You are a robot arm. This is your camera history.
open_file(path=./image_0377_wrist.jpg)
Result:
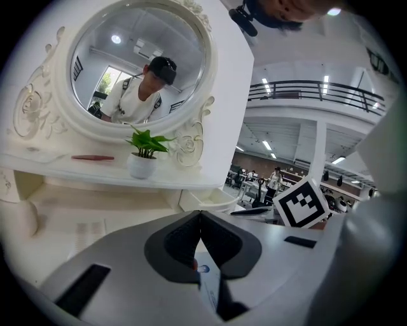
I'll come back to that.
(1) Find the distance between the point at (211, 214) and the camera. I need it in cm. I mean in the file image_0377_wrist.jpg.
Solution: 9.0cm from the camera.
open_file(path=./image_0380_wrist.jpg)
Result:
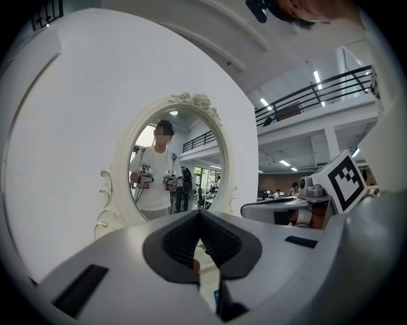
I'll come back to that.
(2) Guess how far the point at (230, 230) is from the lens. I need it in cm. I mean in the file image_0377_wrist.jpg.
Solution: Depth: 6.3cm.
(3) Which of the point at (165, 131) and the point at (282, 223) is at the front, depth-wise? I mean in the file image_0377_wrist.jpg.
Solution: The nearer one is the point at (282, 223).
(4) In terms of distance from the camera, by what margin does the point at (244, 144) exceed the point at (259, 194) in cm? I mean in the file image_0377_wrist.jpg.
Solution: It's 223.8cm farther away.
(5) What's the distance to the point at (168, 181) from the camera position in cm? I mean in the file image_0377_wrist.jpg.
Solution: Around 21.3cm.
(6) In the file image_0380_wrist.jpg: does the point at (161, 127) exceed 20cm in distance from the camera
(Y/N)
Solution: Y
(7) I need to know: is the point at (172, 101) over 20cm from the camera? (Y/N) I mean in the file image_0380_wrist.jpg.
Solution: Y
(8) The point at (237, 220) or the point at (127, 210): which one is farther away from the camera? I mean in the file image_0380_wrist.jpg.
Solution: It would be the point at (127, 210).
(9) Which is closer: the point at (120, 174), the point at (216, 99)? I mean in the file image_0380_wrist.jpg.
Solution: The point at (120, 174), I think.
